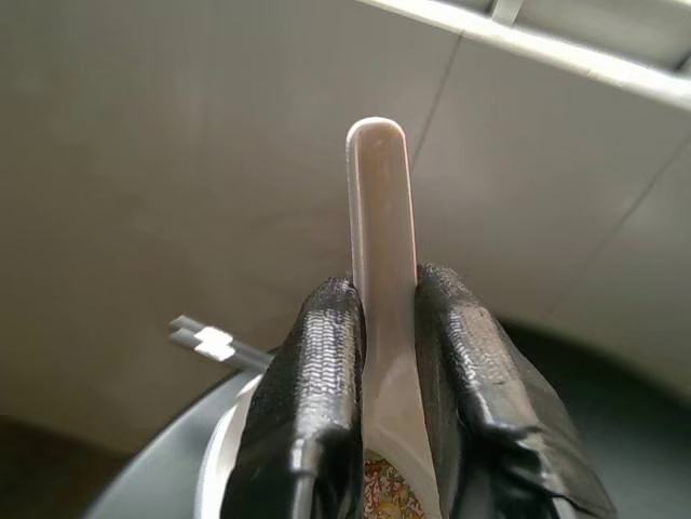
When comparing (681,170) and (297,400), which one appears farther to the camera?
(681,170)

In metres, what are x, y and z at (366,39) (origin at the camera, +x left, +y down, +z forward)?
(-0.017, -0.169, 0.342)

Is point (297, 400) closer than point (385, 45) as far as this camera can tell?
Yes

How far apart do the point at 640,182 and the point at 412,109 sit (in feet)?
0.669

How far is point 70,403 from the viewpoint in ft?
2.629

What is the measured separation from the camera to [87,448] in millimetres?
841

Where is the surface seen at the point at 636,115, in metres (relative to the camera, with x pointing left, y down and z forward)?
(-0.233, -0.110, 0.345)

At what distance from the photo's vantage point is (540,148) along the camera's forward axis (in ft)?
1.200

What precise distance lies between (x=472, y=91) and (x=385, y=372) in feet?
1.019

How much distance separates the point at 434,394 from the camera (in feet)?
0.229

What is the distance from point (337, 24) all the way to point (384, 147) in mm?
287

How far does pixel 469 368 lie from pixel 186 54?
385 mm

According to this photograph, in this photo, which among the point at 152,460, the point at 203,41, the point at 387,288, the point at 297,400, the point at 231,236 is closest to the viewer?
the point at 297,400

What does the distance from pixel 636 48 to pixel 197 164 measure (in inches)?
16.75

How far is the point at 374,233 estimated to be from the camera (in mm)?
97

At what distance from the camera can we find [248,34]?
34.9 cm

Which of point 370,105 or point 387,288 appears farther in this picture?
point 370,105

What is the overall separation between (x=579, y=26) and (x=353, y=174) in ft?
1.328

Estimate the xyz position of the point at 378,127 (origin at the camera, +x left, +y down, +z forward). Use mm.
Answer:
(-8, -29, 100)

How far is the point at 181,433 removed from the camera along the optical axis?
0.313 metres

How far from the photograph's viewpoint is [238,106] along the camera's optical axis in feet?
1.257

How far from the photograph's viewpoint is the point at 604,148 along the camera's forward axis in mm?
359

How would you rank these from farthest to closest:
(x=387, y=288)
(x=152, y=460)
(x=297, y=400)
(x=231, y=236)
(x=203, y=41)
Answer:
1. (x=231, y=236)
2. (x=203, y=41)
3. (x=152, y=460)
4. (x=387, y=288)
5. (x=297, y=400)
